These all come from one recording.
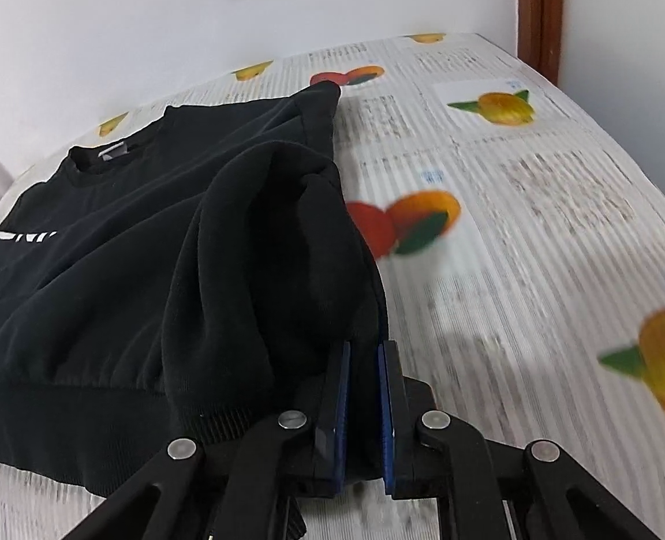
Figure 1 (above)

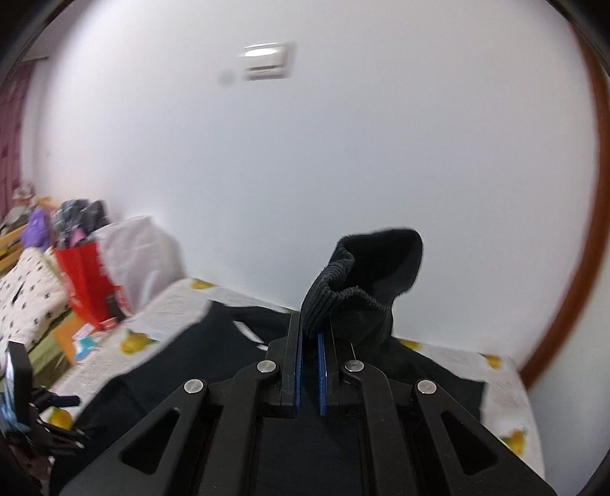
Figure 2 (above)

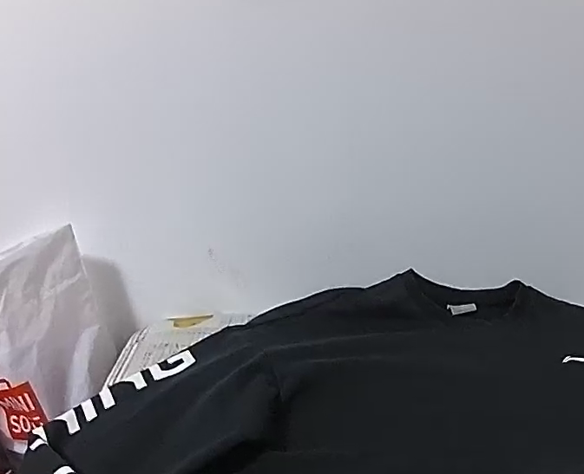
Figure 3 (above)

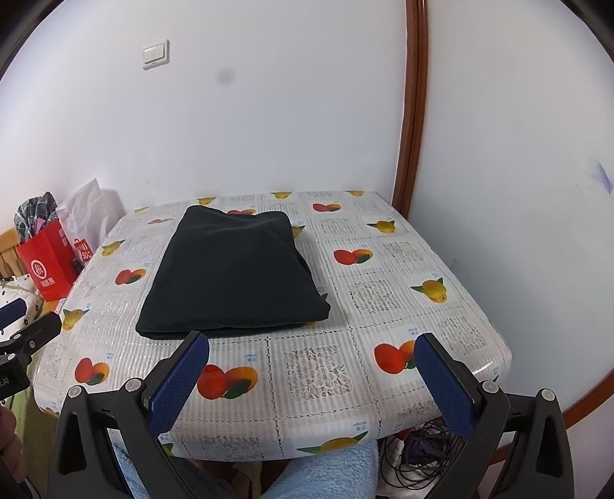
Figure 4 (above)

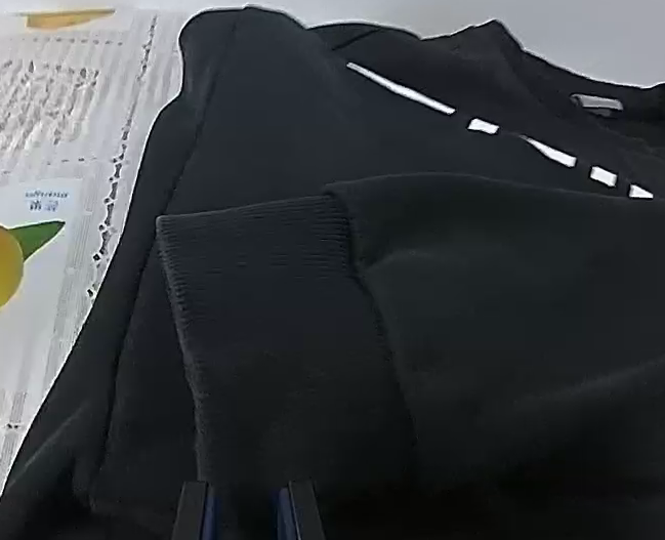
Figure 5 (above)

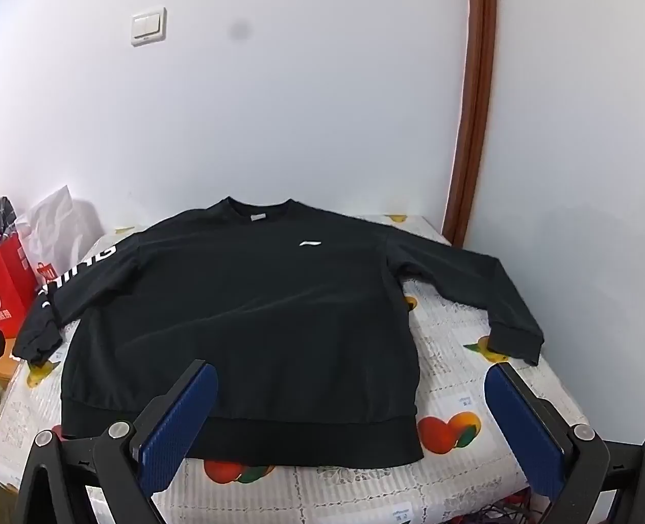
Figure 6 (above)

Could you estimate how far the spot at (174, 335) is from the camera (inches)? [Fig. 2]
14.7
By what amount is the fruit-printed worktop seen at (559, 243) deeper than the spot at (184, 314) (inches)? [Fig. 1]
1.4
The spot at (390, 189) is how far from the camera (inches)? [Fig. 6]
31.6
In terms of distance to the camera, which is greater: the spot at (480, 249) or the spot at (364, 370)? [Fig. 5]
spot at (480, 249)
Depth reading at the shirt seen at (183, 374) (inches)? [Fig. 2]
11.3
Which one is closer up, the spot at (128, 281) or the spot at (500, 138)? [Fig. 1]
spot at (128, 281)
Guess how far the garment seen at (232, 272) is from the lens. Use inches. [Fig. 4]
13.8
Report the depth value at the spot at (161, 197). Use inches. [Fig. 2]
20.2
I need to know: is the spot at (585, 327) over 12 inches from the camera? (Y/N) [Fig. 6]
Y
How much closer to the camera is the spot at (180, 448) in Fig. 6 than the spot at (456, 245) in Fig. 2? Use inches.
12.1
